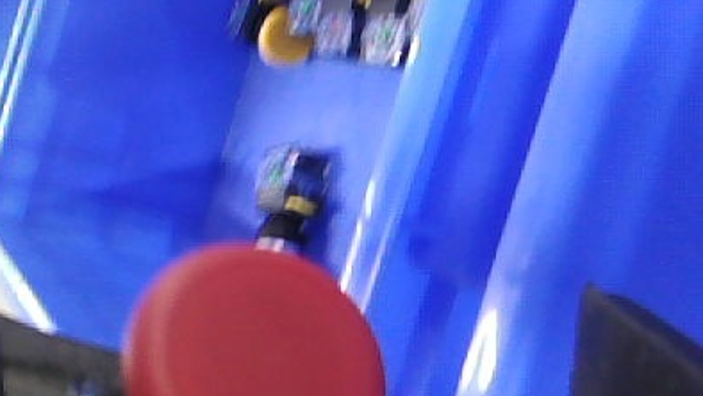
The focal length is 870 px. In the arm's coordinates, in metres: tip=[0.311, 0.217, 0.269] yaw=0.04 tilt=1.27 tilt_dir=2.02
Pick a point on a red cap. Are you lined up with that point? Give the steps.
Red cap: pixel (256, 377)
Where the gripper would land, going straight down: (360, 392)
Gap right in the picture ≈ -0.009 m
Gap up in the picture ≈ 0.002 m
Picture right, in the arm's axes = (cos(yaw), sin(yaw)) = (cos(0.04), sin(0.04)) = (0.999, 0.040)
Picture up, in the arm's axes = (-sin(yaw), cos(yaw)) = (-0.040, 0.999)
Move = gap right * picture right + gap up * picture up = -0.009 * (0.999, 0.040) + 0.002 * (-0.040, 0.999) = (-0.009, 0.002) m
Target = tip + move = (0.311, 0.217) + (-0.009, 0.002) = (0.302, 0.219) m
Length of the move = sqrt((-0.009)^2 + 0.002^2) = 0.009 m
Lined up (within 0.02 m)? 0.009 < 0.02, so yes
